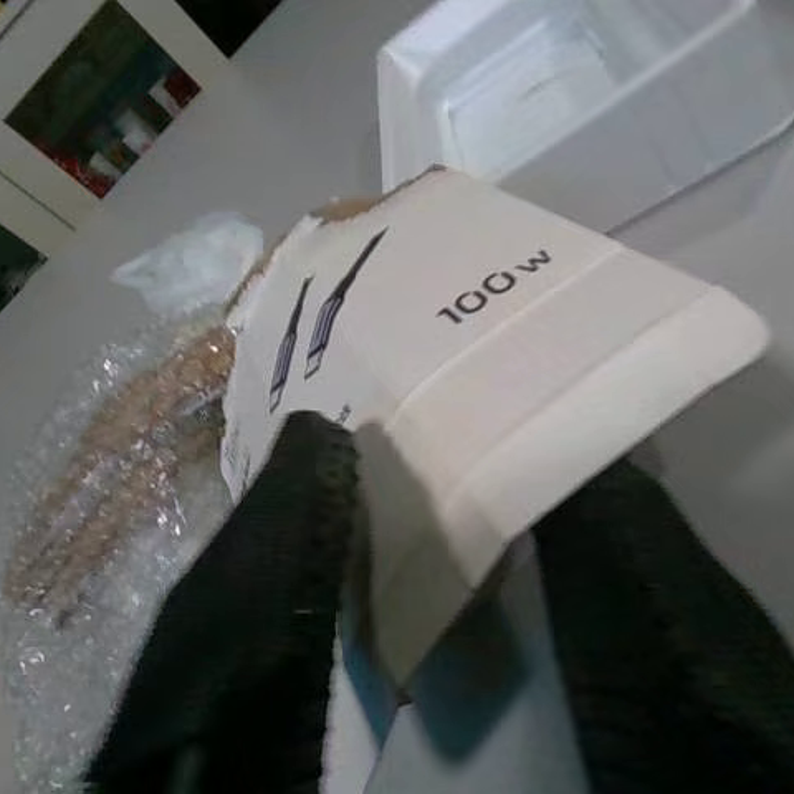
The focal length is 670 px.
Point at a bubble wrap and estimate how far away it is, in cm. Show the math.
Location: (121, 497)
Edges: (9, 699), (218, 310)
Size in pixels = √((218 - 9)² + (699 - 310)²) = 442 px
Physical size ≈ 13.0 cm
Distance from the camera = focal length × physical size / size in pixels = 670 × 13.0 / 442 = 19.7 cm
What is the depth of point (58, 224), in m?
1.038
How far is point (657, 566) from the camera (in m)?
0.067
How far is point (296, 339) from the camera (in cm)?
15.0
